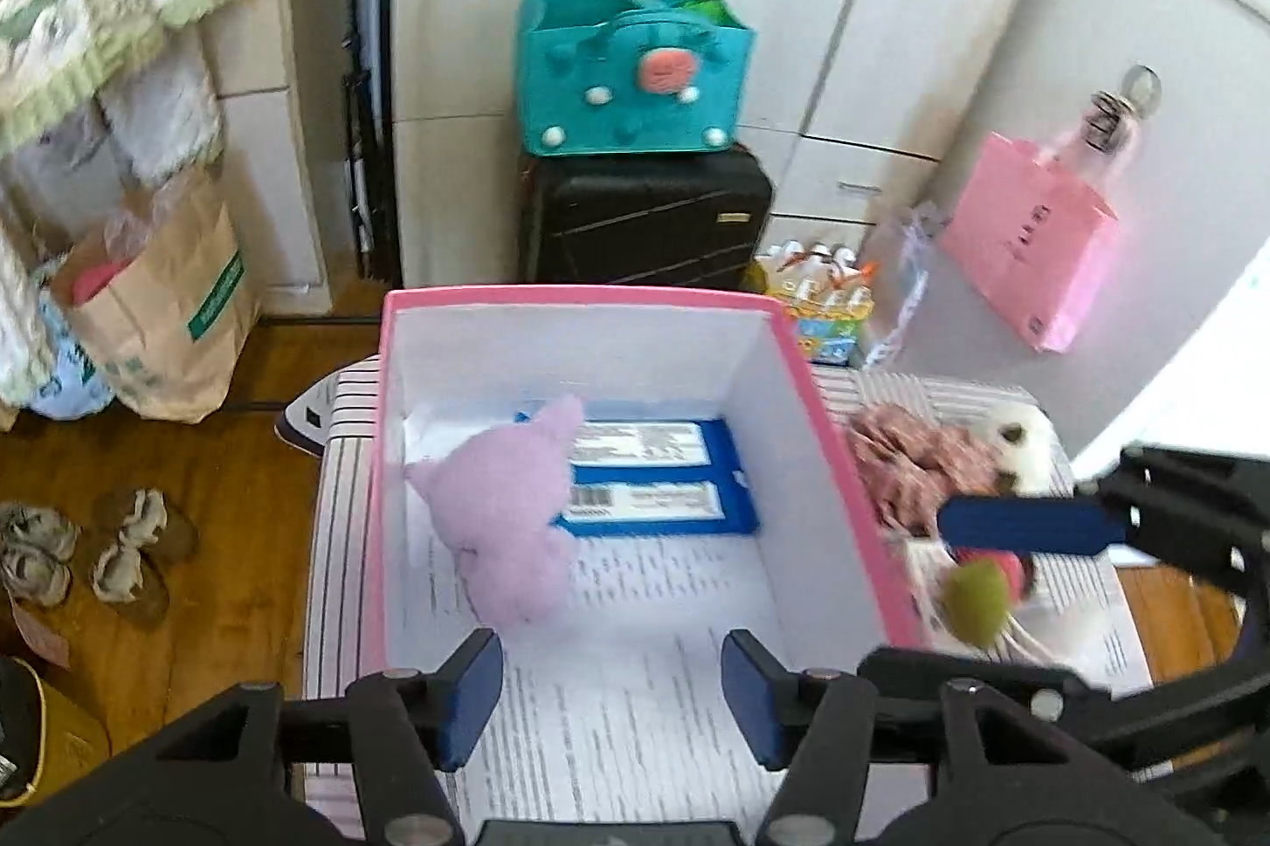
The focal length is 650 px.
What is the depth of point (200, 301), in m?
0.83
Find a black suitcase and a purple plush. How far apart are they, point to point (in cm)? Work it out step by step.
Black suitcase: at (603, 219), depth ≈ 83.1 cm
Purple plush: at (497, 495), depth ≈ 31.6 cm
Gap across the image ≈ 37.3 cm
Depth gap = 83.1 - 31.6 = 51.5 cm
Total distance = √(gap across the image² + depth gap²) = √(37.3² + 51.5²) = 63.6 cm
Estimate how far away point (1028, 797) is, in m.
0.06
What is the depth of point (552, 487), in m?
0.32
